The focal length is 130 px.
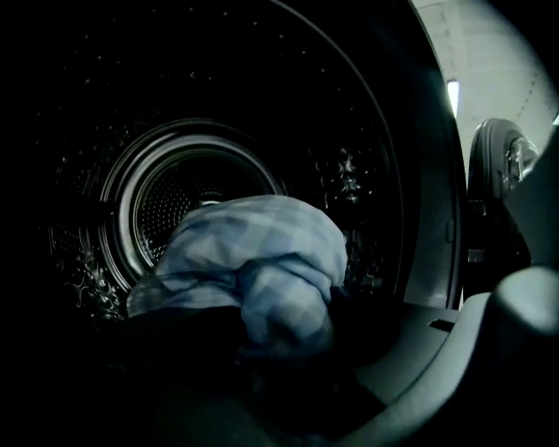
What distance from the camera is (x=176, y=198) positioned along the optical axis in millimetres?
300

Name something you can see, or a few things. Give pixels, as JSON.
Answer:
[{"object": "drum", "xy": [131, 202]}]

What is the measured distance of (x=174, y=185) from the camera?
0.949ft

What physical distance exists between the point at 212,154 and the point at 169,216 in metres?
0.21

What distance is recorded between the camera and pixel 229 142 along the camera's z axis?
1.106ft

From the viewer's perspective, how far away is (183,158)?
0.940ft

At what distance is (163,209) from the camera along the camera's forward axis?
281 millimetres

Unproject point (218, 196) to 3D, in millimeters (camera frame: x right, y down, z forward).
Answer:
(-189, -84, 373)

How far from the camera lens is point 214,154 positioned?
33.5cm

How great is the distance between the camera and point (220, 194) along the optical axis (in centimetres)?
37.5

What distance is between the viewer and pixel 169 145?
0.24 meters

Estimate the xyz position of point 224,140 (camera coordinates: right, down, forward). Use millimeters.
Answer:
(-164, -244, 329)
